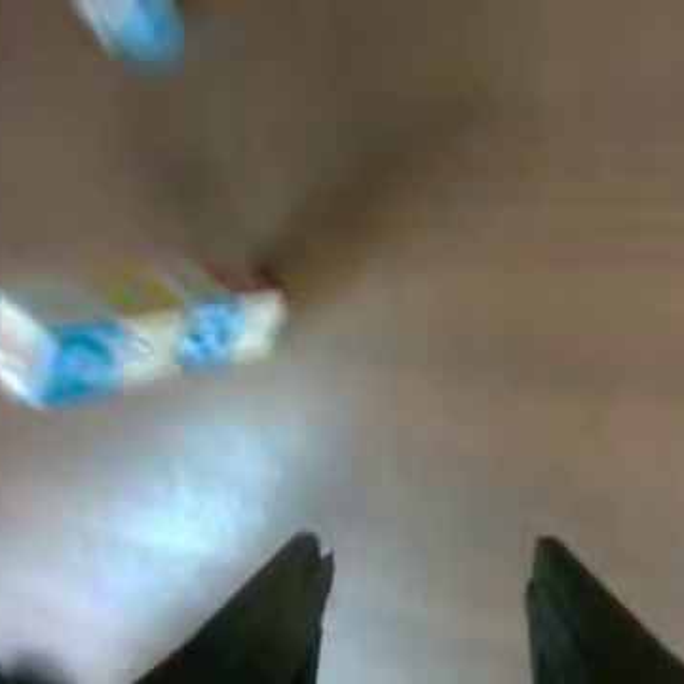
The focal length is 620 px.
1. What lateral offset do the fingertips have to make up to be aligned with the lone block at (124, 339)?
I'd say 0.098 meters left.
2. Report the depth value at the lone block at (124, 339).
Maybe 0.200 meters.
